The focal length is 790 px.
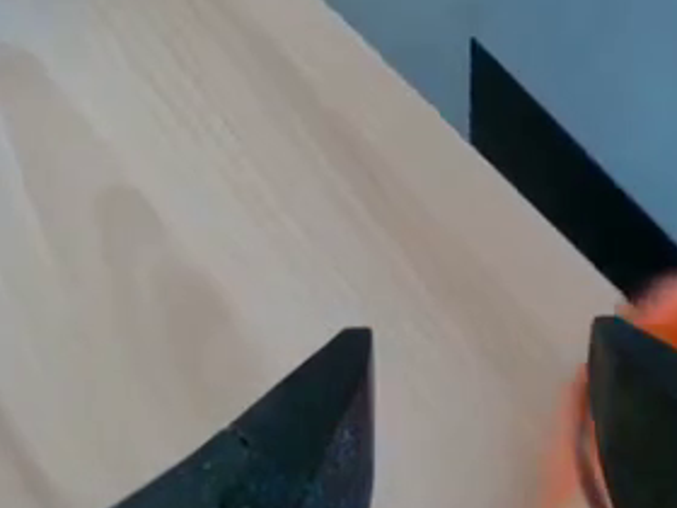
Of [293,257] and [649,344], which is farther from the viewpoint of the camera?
[293,257]

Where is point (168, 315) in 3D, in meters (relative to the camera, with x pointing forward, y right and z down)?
(0.284, -0.059, 0.022)

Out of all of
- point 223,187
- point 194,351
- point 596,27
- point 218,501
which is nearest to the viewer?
point 218,501

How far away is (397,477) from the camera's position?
254 mm

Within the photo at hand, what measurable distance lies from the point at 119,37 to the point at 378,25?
124.5 centimetres

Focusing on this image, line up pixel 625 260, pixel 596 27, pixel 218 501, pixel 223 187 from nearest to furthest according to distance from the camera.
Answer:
pixel 218 501 → pixel 223 187 → pixel 625 260 → pixel 596 27

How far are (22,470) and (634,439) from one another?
1.263 feet

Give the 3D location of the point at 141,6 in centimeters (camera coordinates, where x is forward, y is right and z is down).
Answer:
(34.8, -8.5, -10.8)

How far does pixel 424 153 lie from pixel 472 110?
49.1 cm

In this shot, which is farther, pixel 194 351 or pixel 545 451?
pixel 194 351

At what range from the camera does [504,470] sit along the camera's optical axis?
0.253m

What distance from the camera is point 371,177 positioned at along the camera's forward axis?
30.6cm

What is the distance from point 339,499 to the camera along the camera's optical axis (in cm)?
8.1

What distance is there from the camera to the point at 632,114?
4.580 ft

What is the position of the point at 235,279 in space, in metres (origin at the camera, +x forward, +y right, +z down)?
(0.289, -0.036, 0.009)

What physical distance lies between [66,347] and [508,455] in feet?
0.508

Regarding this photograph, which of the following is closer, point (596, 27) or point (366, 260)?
point (366, 260)

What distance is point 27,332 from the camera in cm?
28.3

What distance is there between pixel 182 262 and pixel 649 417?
0.755 ft

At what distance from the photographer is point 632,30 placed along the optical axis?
58.59 inches

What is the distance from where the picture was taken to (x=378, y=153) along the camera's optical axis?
1.017 ft

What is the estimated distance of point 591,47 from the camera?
4.827 ft

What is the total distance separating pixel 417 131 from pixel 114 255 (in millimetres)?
125
